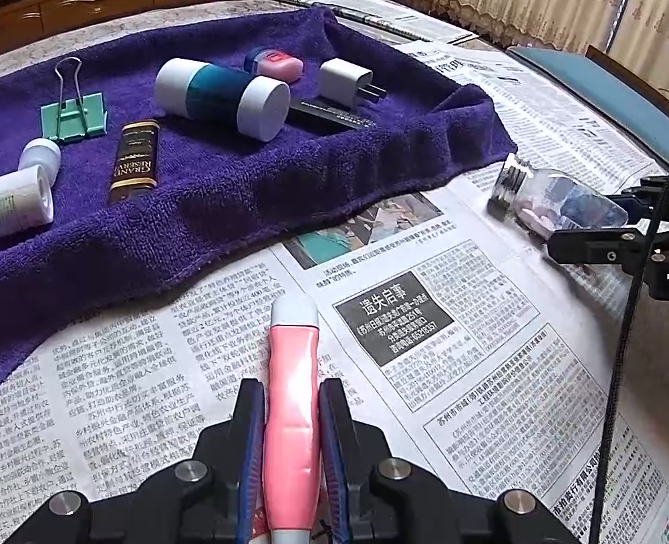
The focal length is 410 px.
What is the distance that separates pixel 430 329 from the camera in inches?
6.38

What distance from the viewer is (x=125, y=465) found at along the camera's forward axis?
105 millimetres

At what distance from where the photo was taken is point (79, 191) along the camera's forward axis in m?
0.17

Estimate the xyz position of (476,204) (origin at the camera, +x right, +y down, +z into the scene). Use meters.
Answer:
(0.082, -0.039, 0.225)

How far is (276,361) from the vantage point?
12.3 centimetres

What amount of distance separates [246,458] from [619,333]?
202 millimetres

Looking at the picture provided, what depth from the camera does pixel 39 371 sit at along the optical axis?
0.383 feet

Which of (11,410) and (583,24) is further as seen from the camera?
(583,24)

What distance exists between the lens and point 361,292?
0.548 feet

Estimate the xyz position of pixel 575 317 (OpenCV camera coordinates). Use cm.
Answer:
(12.4, 2.1, 18.3)

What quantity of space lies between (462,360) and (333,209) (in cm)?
8.7

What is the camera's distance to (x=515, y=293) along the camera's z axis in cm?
18.4

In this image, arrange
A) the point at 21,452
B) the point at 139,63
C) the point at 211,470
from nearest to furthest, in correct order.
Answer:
the point at 211,470 → the point at 21,452 → the point at 139,63

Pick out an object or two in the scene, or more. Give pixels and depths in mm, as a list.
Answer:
- pink tube (293, 412): 112 mm

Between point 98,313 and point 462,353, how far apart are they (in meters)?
0.14

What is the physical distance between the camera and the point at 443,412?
5.45 inches

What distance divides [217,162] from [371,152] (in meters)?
0.08

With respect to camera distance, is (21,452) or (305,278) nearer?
(21,452)
